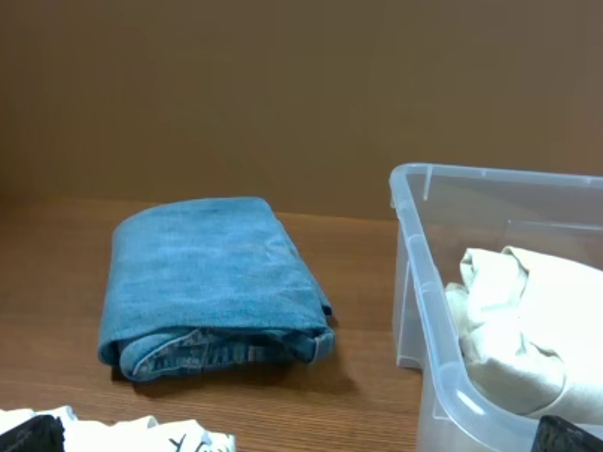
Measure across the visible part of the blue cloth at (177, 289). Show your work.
Real size ≈ 16.3 cm
Edges: (105, 298), (310, 274)
Apparent size = √((310 - 105)² + (298 - 274)²) = 206 px
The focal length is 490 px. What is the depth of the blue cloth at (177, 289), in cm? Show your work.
Distance = focal length · real size / apparent size = 490 · 16.3 / 206 = 38.8 cm
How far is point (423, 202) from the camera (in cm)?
37.9
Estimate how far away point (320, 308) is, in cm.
36.7
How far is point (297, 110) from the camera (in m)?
0.560
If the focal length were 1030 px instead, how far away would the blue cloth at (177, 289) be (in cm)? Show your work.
Distance = focal length · real size / apparent size = 1030 · 16.3 / 206 = 81.5 cm
